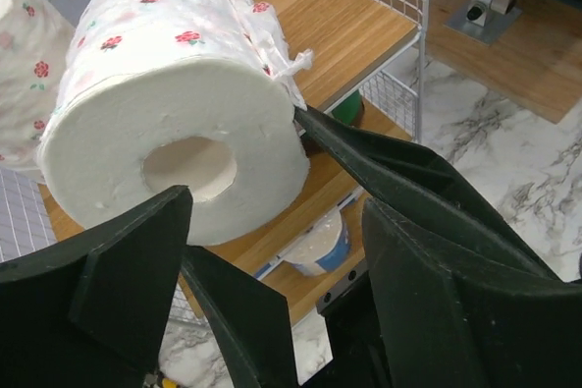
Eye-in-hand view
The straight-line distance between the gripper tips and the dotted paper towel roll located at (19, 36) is 18 centimeters.
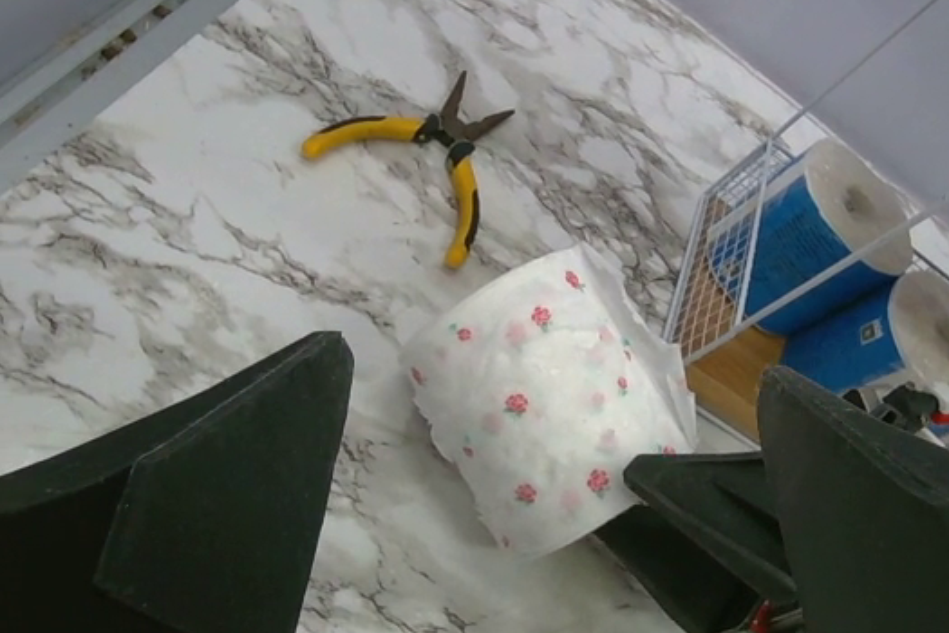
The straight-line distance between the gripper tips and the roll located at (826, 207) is 37 centimeters.
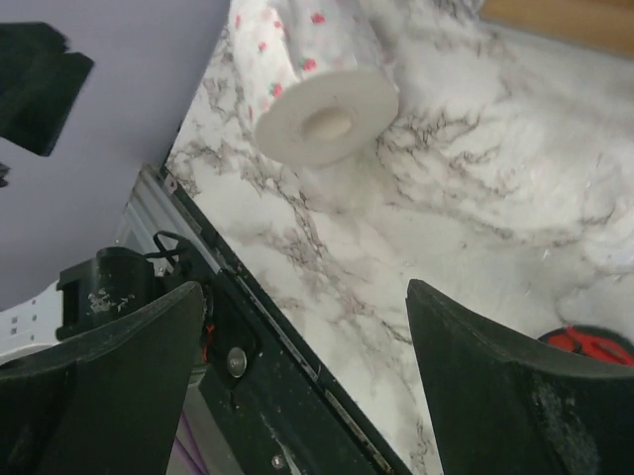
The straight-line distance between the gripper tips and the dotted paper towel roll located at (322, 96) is 16 centimeters.
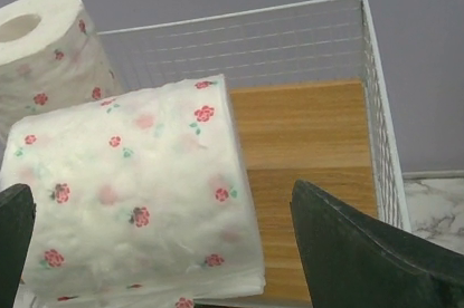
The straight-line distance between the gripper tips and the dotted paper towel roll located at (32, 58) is 18 centimeters.
